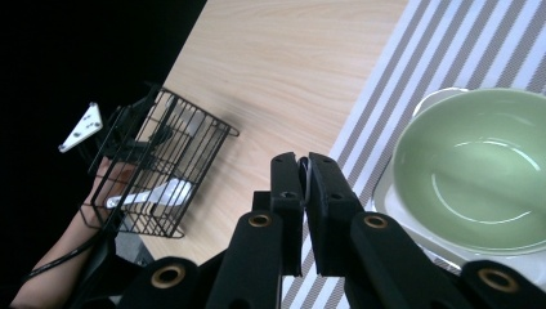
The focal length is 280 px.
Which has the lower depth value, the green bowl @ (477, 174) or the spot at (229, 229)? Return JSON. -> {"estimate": "green bowl @ (477, 174)"}
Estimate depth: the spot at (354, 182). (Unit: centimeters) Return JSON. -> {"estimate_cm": 32}
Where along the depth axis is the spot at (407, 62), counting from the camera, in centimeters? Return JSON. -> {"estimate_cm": 33}
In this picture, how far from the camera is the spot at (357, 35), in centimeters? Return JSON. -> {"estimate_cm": 38}
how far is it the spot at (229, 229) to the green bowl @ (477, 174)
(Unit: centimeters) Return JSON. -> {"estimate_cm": 31}
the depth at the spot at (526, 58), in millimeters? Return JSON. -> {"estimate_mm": 258}
